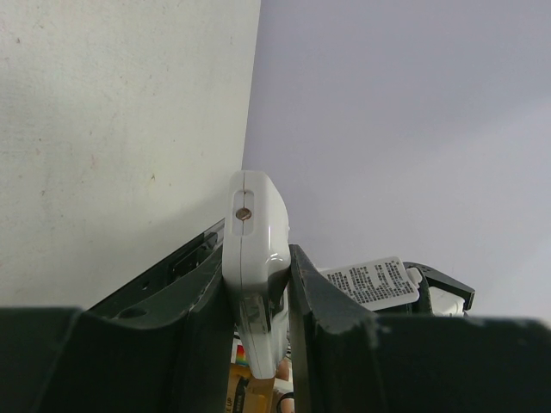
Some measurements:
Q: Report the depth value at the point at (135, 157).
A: 322 millimetres
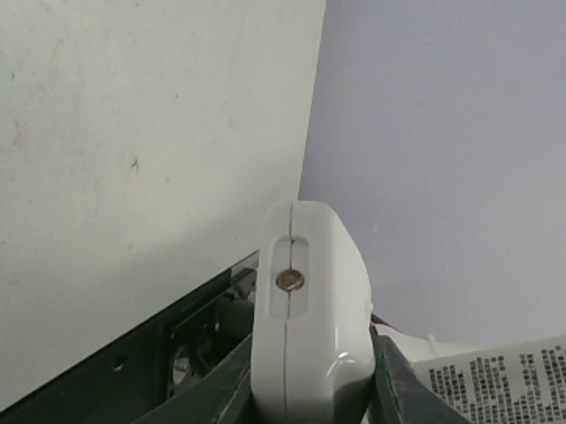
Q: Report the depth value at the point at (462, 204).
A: 761 millimetres
